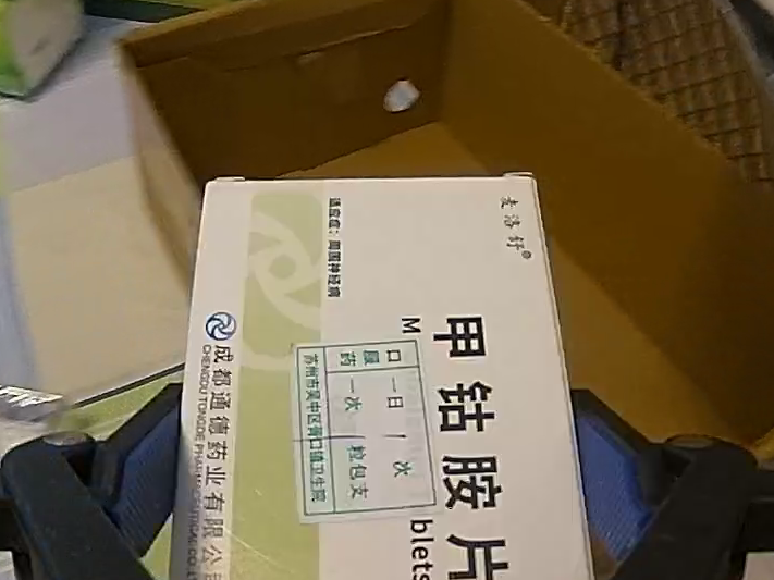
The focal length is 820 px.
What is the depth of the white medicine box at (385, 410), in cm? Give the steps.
Real size ≈ 6.7 cm
Edges: (183, 408), (571, 412)
Size in the image = √((571 − 183)² + (412 − 408)²) = 388 px
Depth = focal length × real size / size in the image = 820 × 6.7 / 388 = 14.2 cm
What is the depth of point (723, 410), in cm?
38.9
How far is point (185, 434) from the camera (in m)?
0.133
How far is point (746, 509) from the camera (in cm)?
8.5
